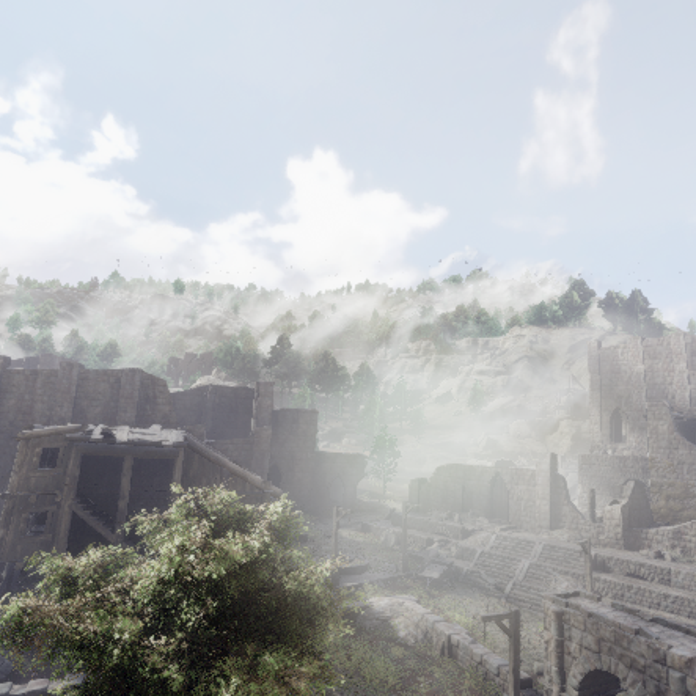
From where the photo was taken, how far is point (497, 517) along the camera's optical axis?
43288 millimetres

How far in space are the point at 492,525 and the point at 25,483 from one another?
33.0m

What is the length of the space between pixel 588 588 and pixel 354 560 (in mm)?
16351

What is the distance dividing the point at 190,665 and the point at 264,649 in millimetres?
1344

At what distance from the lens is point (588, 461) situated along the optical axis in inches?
2087

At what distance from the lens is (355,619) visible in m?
27.7

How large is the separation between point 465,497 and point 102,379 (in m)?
32.0

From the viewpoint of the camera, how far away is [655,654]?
14.8 m

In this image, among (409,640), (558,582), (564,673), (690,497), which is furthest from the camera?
(690,497)

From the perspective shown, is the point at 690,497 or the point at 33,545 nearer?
the point at 33,545

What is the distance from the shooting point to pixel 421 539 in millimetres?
41734

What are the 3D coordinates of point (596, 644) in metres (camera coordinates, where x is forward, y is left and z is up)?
(16.69, -8.52, -10.17)

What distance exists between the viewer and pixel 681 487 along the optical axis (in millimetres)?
40780

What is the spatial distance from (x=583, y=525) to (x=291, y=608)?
32578mm

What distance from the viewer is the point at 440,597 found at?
104 feet

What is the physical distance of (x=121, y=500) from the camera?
81.7ft

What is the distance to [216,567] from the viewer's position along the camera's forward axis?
1040 centimetres

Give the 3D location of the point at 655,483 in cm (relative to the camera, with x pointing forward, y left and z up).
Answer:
(4232, -2716, -1199)

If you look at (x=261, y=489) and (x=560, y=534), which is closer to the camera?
(x=261, y=489)

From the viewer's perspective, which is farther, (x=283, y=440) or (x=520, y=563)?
(x=283, y=440)

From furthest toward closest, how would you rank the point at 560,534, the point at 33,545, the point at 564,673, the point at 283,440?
the point at 283,440 → the point at 560,534 → the point at 33,545 → the point at 564,673

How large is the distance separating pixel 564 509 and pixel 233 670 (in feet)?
117

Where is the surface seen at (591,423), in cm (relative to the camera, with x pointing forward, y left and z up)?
(5664, -2856, -894)
